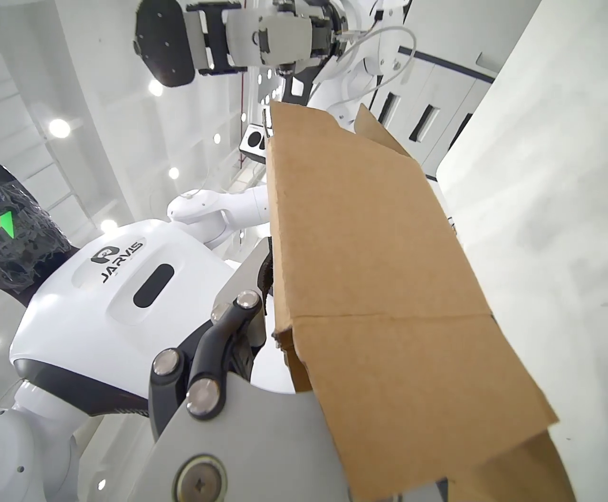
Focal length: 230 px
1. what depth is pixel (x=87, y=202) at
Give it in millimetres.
3294 millimetres.
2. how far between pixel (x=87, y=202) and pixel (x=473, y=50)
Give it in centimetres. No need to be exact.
448 centimetres.
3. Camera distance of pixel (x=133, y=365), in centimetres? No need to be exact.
26 centimetres.
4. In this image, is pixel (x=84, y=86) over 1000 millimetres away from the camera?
Yes.
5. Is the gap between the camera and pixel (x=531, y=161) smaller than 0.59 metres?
Yes.
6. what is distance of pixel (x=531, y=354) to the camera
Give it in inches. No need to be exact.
9 inches.
